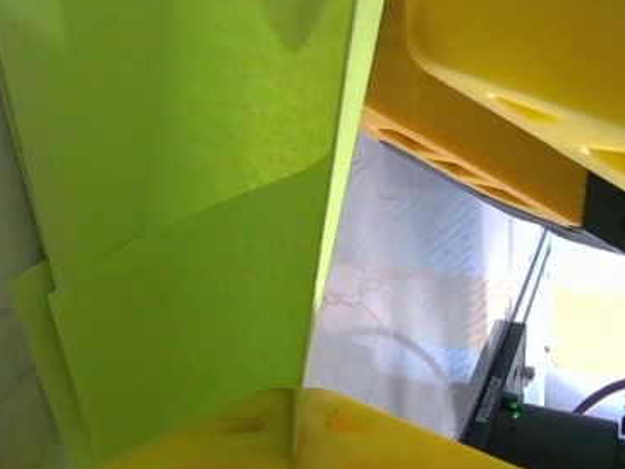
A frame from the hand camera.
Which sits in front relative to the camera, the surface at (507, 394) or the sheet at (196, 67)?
sheet at (196, 67)
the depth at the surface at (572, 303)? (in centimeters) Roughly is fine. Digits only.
67
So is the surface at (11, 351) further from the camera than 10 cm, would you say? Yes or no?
No
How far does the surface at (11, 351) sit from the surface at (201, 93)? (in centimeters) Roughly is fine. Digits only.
4
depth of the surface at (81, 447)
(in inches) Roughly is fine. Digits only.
4
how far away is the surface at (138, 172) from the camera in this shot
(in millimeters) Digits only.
76
